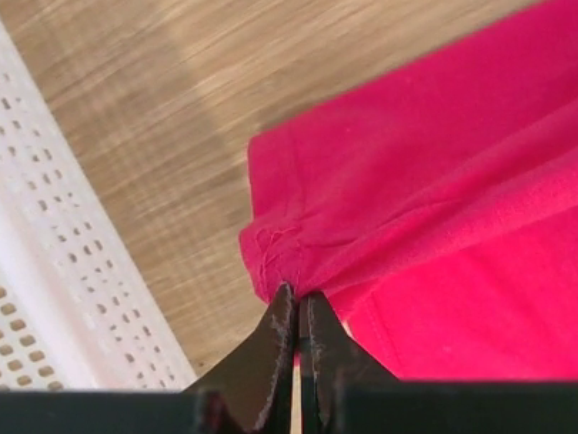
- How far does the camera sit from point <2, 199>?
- ~6.4 in
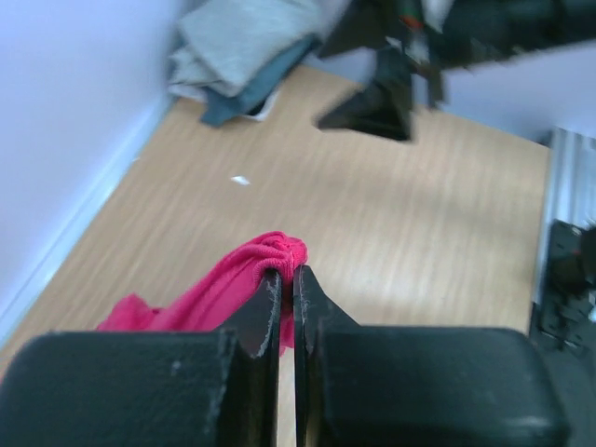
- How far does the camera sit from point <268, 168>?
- ~25.4 in
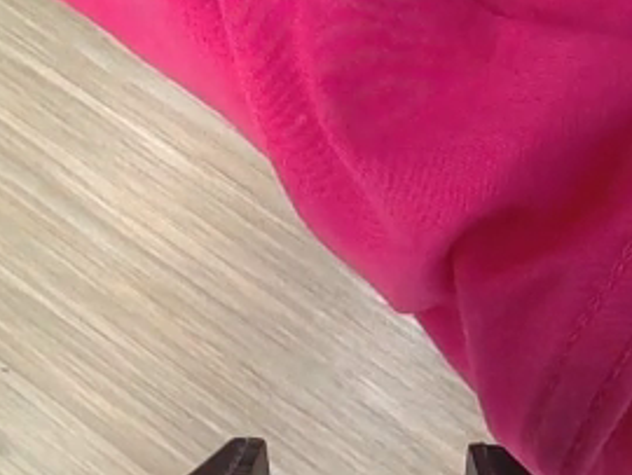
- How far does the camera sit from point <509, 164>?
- ~5.8 in
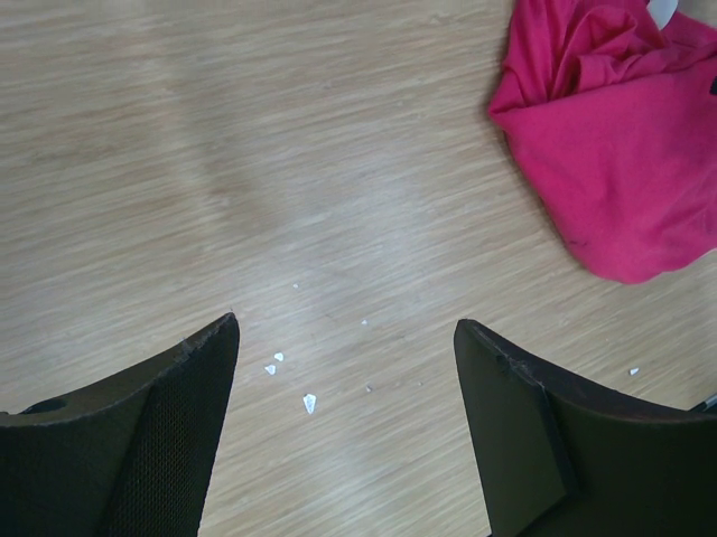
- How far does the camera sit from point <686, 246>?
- ~15.0 in
